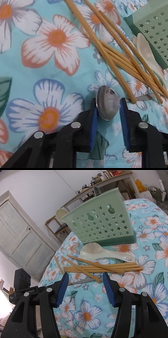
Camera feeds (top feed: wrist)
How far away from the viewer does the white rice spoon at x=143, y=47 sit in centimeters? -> 21.5 cm.
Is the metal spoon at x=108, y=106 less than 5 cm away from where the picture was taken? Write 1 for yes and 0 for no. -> 0
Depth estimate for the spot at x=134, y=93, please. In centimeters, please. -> 15.6 cm.
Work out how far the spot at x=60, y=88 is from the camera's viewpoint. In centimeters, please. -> 9.7 cm.
